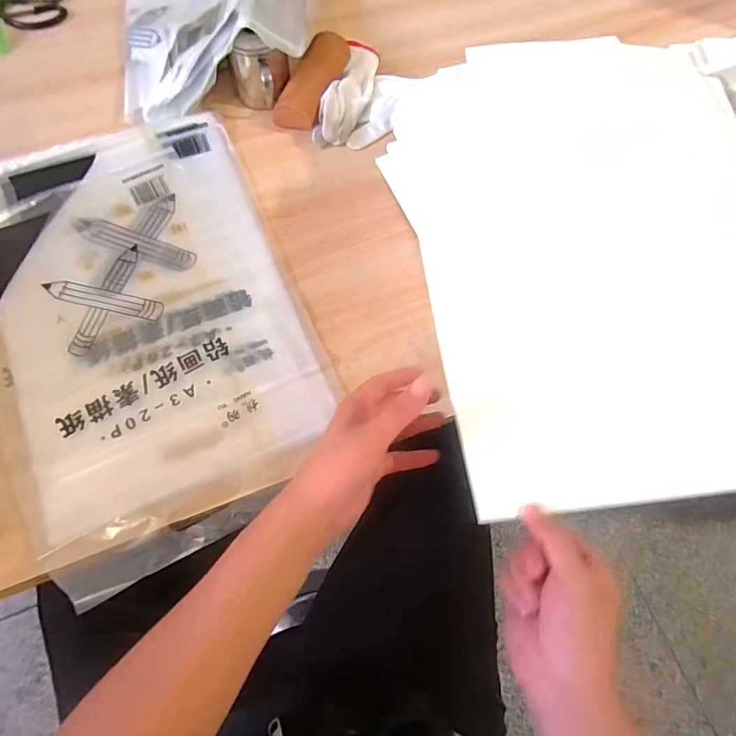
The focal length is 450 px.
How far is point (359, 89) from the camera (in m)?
0.642
